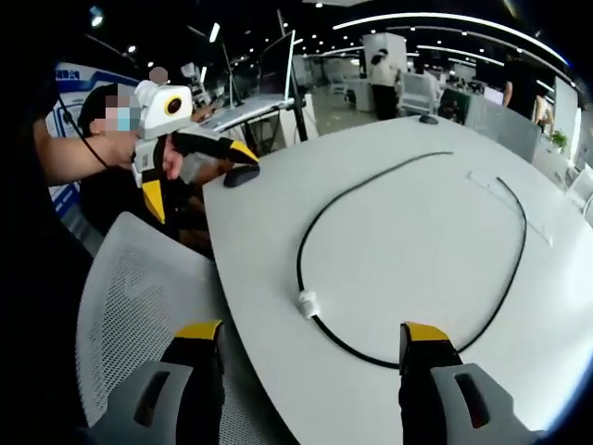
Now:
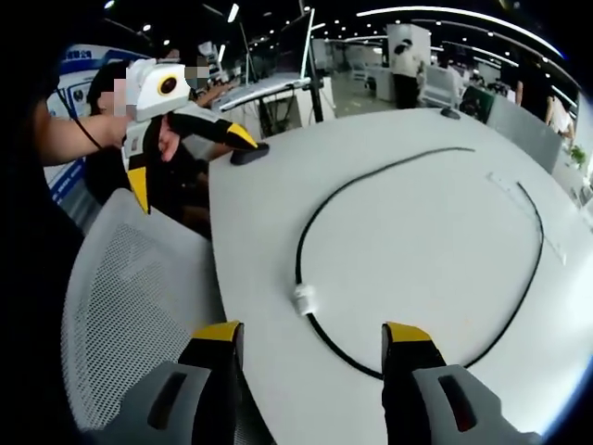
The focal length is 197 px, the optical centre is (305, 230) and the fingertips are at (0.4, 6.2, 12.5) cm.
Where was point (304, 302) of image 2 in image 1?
[309, 306]
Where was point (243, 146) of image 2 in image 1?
[246, 162]
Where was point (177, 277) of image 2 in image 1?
[185, 294]
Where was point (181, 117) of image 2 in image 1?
[185, 136]
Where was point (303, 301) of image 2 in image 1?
[308, 305]
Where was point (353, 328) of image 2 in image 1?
[358, 326]
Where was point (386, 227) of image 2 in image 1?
[377, 232]
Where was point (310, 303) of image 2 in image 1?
[314, 306]
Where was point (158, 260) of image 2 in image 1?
[166, 279]
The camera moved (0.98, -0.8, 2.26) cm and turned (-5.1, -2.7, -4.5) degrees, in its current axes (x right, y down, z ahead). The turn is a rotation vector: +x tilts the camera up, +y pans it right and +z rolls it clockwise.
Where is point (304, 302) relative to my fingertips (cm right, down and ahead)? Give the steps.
Match in image 1: (309, 306)
Lens distortion: small
Without the rotation = (309, 306) rotated by (5.1, 2.7, 4.5) degrees = (313, 287)
Parallax in y = 287 - 302 = -15 px
Pixels from centre = 287 - 230 = 57 px
Depth = (focal length · move down - pixels from centre · move ahead) / parallax = (197 · (-0.8) - 57 · 2.26) / (-15) = (-157.6 - 128.82) / (-15) = -286.42 / (-15) = 19.1 cm
Right of the camera ≈ -0.1 cm
Down from the camera ≈ 7.4 cm
From the fingertips = (right, down, depth) - fingertips = (-0.1, 7.4, 19.1) - (0.4, 6.2, 12.5) = (-0.5, 1.2, 6.6) cm
Between the fingers? no
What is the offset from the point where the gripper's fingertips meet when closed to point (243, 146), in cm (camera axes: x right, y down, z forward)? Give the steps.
Match in image 1: (246, 162)
Lens distortion: too large to triangulate
Depth ≈ 23.2 cm
Right of the camera ≈ -8.2 cm
Down from the camera ≈ -10.9 cm
From the fingertips = (right, down, depth) - fingertips = (-8.2, -10.9, 23.2) - (0.4, 6.2, 12.5) = (-8.6, -17.1, 10.7) cm
Between the fingers? no
